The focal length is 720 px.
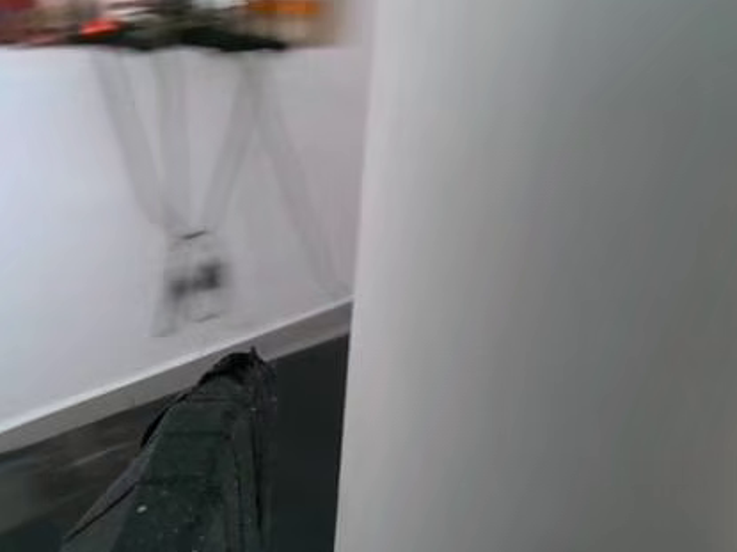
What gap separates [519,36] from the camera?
4.6 cm

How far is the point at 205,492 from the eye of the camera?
0.067 meters

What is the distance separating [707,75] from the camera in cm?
4.3

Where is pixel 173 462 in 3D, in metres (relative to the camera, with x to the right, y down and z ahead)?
(-0.019, 0.019, 0.070)

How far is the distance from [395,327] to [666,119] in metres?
0.026

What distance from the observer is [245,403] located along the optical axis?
0.282ft

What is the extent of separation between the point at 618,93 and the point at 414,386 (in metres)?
0.027

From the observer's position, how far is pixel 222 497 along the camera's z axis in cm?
6.8

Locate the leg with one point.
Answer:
[576,293]

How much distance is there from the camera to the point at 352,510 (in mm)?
63

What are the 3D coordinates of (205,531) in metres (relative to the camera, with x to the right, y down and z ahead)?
(-0.015, 0.023, 0.064)

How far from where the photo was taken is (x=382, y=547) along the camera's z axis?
60 millimetres

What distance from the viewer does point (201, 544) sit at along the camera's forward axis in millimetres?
63
